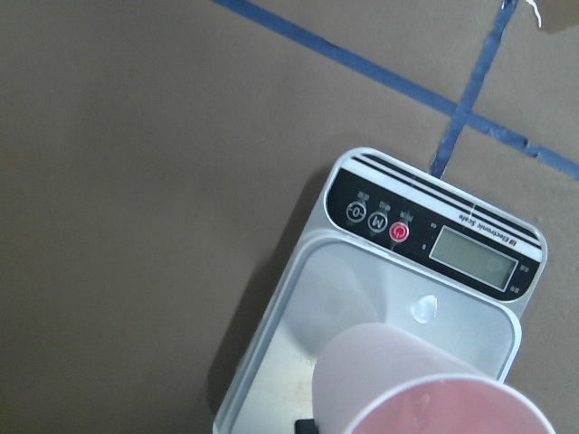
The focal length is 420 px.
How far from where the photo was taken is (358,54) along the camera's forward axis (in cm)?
26.6

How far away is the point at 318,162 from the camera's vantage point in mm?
268

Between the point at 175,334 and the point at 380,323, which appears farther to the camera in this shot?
the point at 175,334

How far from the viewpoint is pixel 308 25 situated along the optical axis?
0.262m

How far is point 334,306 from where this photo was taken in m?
0.238

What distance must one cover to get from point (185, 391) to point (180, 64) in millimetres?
205

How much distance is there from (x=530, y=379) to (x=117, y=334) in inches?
10.95

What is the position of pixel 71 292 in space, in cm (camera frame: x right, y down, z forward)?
(-13.5, 4.5, 25.9)

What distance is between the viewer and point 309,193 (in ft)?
0.880

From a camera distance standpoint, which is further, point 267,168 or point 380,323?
point 267,168

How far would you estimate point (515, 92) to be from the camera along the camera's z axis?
27.6 cm

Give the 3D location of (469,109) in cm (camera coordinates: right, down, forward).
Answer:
(11.7, -7.1, 27.4)

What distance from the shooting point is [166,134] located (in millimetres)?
258

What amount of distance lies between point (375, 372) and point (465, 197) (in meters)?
0.133

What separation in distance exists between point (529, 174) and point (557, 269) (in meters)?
0.068

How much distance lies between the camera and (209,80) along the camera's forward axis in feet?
0.849

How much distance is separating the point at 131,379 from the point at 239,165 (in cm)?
15.1

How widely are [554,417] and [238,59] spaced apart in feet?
1.062

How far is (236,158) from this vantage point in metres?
0.263

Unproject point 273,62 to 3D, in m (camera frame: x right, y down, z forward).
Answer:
(-0.010, -0.097, 0.261)

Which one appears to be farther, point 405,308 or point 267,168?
point 267,168
